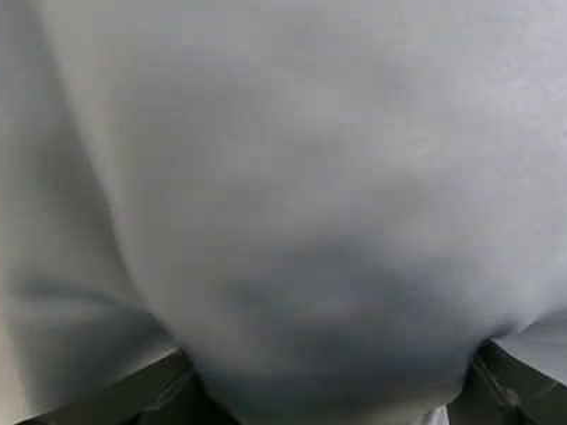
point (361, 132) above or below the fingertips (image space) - above
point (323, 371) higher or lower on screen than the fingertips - lower
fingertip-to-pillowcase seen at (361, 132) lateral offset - right: 0.2 inches
